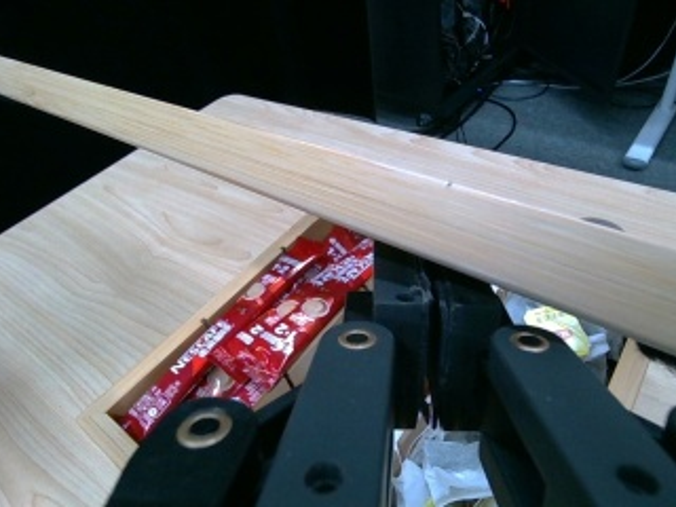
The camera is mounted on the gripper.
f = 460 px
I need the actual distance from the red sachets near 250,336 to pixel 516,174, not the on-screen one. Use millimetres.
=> Straight line: 308 millimetres.
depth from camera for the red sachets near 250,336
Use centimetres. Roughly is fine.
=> Maybe 26 centimetres.
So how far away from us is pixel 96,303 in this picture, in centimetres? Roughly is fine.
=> Maybe 43 centimetres.
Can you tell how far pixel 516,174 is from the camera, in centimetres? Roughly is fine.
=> Somewhere near 43 centimetres.
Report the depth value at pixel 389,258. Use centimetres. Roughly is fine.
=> Pixel 389,258 sits about 9 centimetres away.
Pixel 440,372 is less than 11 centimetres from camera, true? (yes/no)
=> yes
